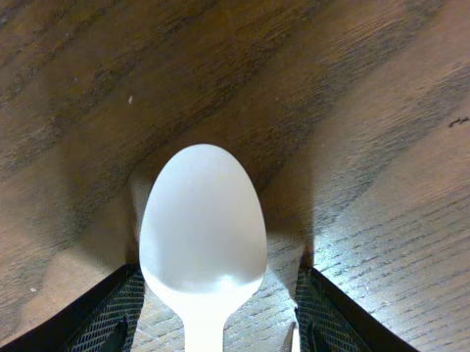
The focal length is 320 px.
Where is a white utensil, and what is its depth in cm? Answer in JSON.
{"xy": [204, 231], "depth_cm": 8.1}
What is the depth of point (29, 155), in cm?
8.0
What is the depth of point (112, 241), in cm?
9.0
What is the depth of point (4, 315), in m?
0.10
